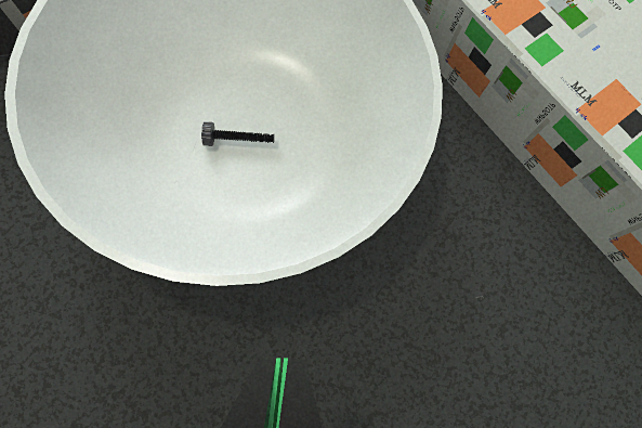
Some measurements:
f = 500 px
Along the approach direction, how far must the gripper still advance to reach the bowl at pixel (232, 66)? Give it in cm. Just the number. 13.9
How much must you move, and which ways, to put your fingers on the bolt? Give it in cm. Just the number. Count right and down and forward as positive. -2.9, -1.9, +10.9
How far off are the gripper fingertips from the spot at pixel (618, 182)? Give it in cm. Just the number. 13.9
gap between jaw tips and the spot at pixel (213, 31)? Give it in cm. Just the number. 15.9
How far forward of the tool tip is the box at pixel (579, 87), along the tool axis? Give it in cm. Just the number. 9.8
